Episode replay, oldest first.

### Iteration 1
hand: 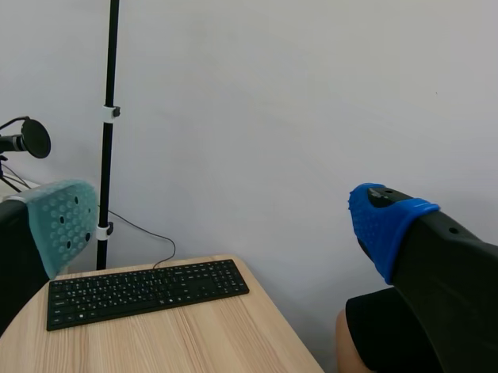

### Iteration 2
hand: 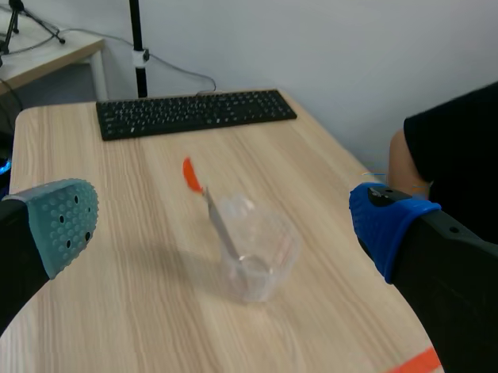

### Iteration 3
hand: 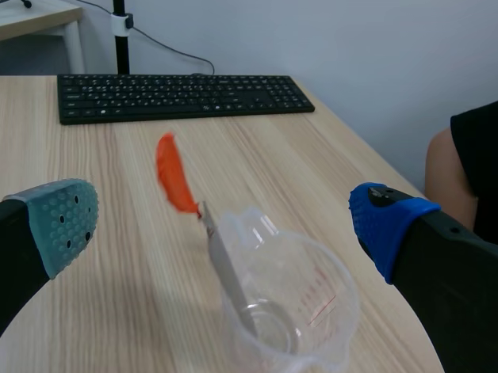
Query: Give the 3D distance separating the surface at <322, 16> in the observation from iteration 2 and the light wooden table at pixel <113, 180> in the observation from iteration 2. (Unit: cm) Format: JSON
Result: {"estimate_cm": 56.8}
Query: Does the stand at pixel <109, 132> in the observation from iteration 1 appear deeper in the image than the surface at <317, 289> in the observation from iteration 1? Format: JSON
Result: {"estimate": false}
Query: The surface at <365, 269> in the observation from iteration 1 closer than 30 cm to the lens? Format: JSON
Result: {"estimate": false}
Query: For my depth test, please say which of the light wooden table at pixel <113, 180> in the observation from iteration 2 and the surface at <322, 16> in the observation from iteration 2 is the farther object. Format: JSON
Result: {"estimate": "surface at <322, 16> in the observation from iteration 2"}
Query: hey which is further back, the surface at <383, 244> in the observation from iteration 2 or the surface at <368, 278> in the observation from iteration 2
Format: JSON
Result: {"estimate": "surface at <368, 278> in the observation from iteration 2"}
